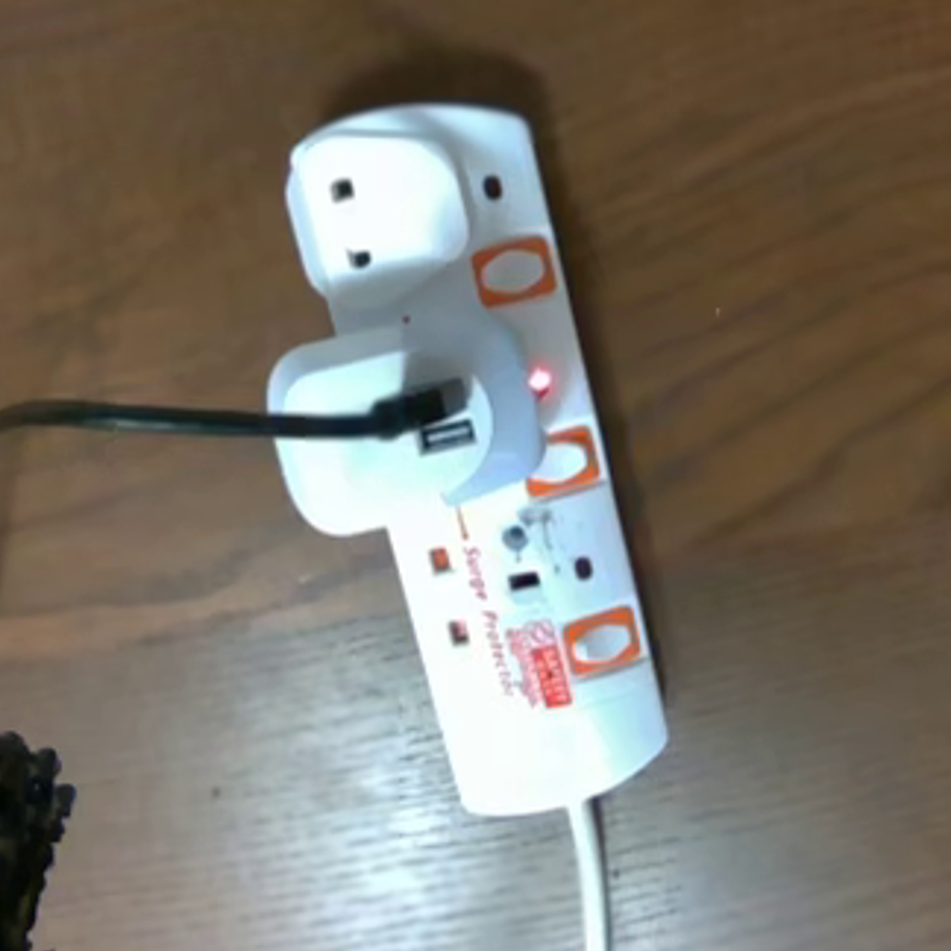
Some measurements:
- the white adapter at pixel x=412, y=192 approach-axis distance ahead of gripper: 18.7 cm
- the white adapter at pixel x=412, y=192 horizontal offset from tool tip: left: 2.0 cm
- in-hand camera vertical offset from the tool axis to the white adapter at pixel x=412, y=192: up: 2.4 cm
